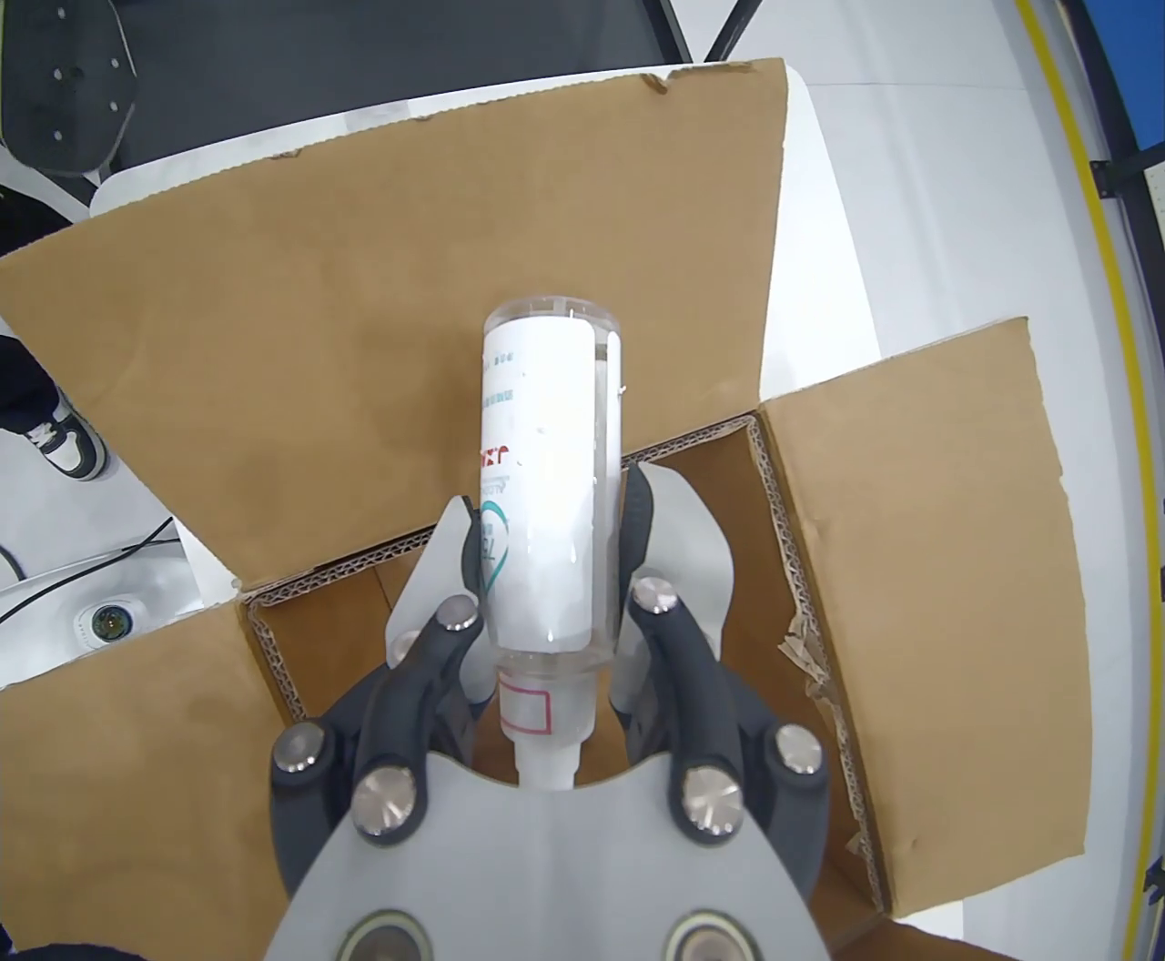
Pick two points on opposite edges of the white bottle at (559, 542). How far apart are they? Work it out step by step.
Actual span ≈ 3.3 cm
Edges: (480, 541), (618, 543)
Span in pixels = √((618 - 480)² + (543 - 541)²) = 138 px
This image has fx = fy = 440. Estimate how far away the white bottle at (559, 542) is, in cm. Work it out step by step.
Distance = focal length × actual span / span in pixels = 440 × 3.3 / 138 = 10.5 cm
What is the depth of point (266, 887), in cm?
15.1
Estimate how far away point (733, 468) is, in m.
0.251
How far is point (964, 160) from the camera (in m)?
1.176
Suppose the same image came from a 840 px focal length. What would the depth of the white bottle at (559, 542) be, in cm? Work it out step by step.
Distance = focal length × actual span / span in pixels = 840 × 3.3 / 138 = 20.1 cm
